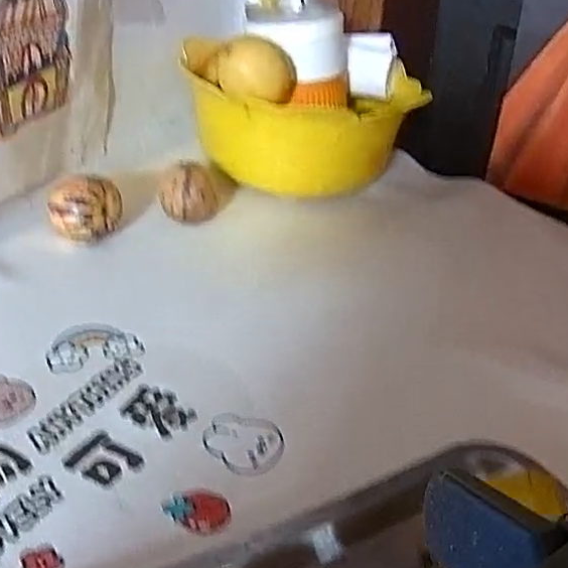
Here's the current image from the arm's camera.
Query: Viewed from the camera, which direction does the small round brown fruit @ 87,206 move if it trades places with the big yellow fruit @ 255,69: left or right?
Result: Right.
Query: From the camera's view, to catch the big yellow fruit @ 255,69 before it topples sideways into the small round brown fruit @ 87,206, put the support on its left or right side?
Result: Left.
